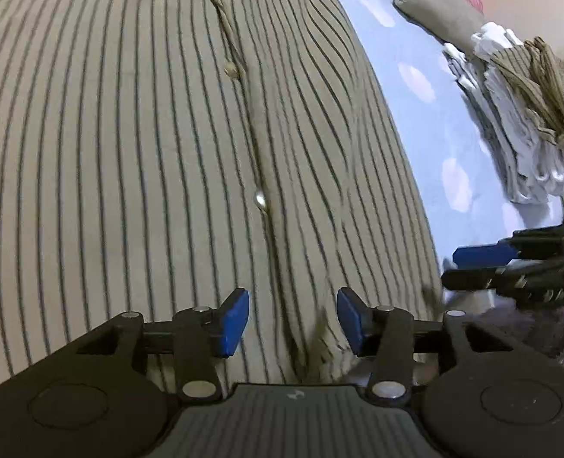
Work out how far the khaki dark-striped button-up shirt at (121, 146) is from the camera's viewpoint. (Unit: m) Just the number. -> 0.174
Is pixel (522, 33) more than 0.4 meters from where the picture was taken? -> yes
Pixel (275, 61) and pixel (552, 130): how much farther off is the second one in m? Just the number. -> 0.049
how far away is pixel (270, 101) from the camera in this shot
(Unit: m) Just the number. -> 0.238
